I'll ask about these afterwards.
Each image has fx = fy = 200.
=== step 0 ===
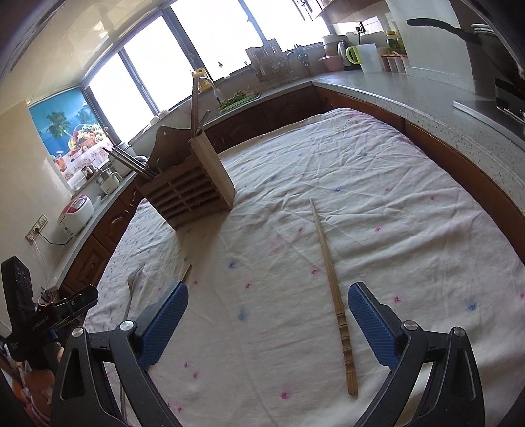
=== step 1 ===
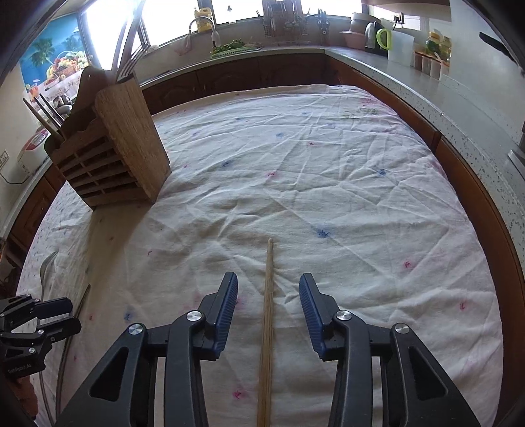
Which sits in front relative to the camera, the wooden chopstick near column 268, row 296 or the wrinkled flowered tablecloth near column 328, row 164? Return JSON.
{"result": "wooden chopstick"}

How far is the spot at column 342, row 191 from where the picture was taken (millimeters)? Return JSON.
{"result_mm": 171}

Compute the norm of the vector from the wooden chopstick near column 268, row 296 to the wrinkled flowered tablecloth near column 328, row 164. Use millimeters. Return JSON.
{"result_mm": 142}

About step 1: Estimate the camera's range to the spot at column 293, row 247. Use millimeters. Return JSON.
{"result_mm": 146}

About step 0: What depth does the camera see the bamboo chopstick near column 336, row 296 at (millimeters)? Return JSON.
{"result_mm": 166}

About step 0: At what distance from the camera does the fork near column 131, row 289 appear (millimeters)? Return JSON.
{"result_mm": 300}

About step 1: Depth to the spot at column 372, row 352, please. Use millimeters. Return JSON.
{"result_mm": 63}

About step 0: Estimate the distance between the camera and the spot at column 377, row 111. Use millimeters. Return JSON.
{"result_mm": 406}

